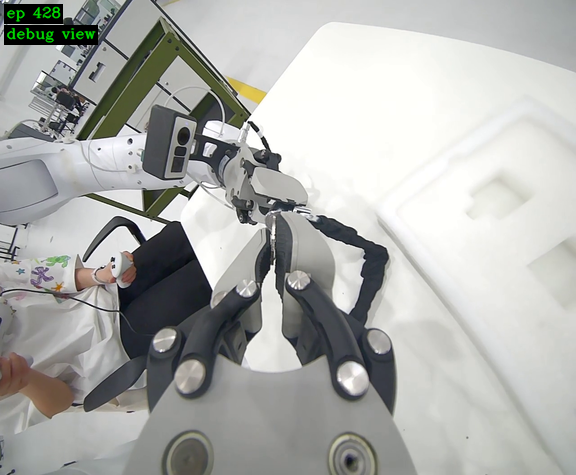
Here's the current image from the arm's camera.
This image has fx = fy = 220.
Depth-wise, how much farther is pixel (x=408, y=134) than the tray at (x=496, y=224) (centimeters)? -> The front-to-back separation from the tray at (x=496, y=224) back to pixel (x=408, y=134) is 10.3 cm.
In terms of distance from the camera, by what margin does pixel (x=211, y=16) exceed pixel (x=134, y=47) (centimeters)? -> The difference in camera distance, pixel (x=211, y=16) minus pixel (x=134, y=47), is 153.1 cm.
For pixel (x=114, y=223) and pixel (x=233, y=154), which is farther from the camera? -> From the camera's viewpoint, the farther of pixel (x=114, y=223) and pixel (x=233, y=154) is pixel (x=114, y=223).
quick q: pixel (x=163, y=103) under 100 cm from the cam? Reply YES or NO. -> NO
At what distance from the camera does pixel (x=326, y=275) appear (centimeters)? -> The image puts pixel (x=326, y=275) at a depth of 9.7 cm.
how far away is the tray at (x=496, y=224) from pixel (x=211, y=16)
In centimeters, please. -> Pixel (x=211, y=16) and the tray at (x=496, y=224) are 411.3 cm apart.
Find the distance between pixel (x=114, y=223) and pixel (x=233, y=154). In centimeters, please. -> A straight line from pixel (x=114, y=223) to pixel (x=233, y=154) would be 72.1 cm long.
